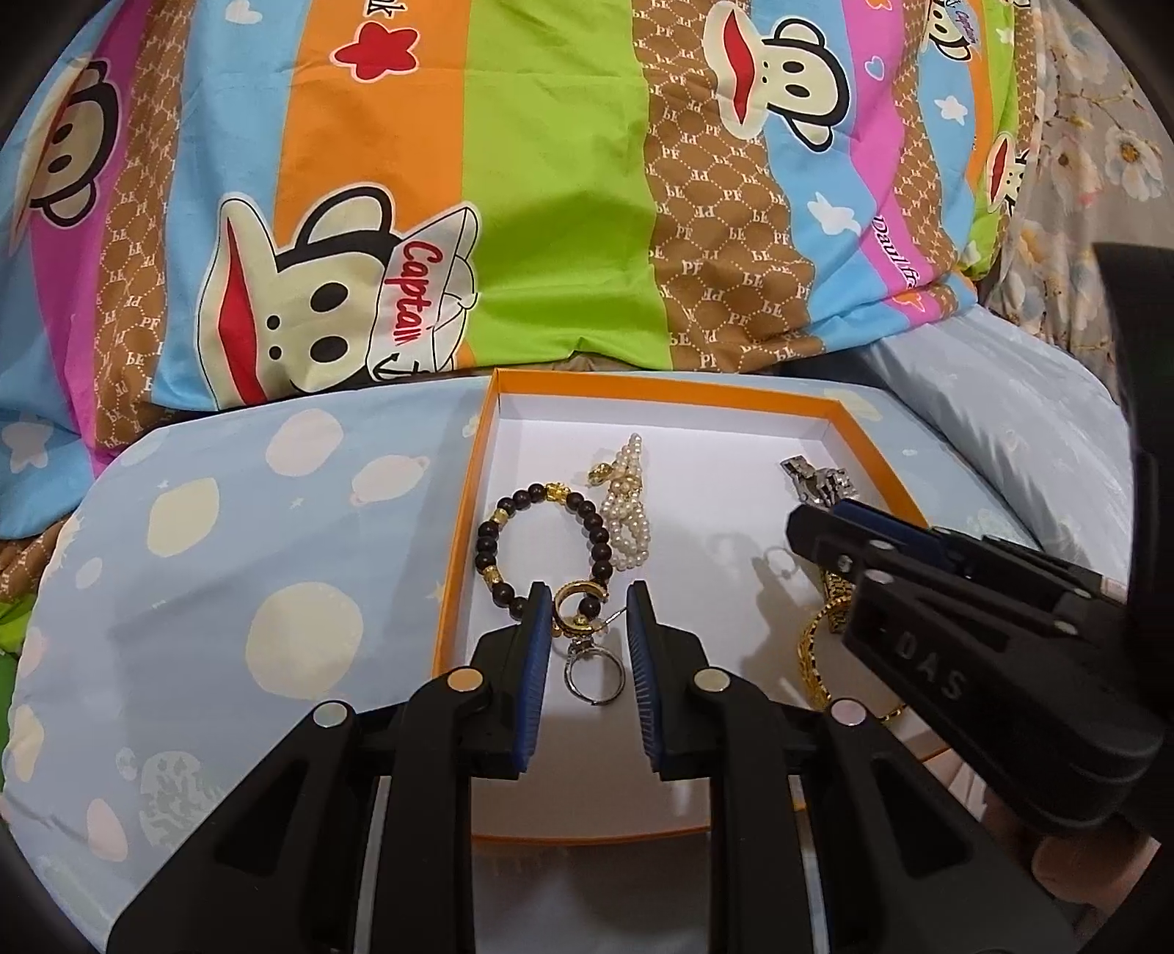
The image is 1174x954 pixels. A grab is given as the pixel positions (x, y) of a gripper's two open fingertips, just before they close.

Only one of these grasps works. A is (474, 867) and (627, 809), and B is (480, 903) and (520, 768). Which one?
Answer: B

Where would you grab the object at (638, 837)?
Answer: [[591, 802], [594, 880]]

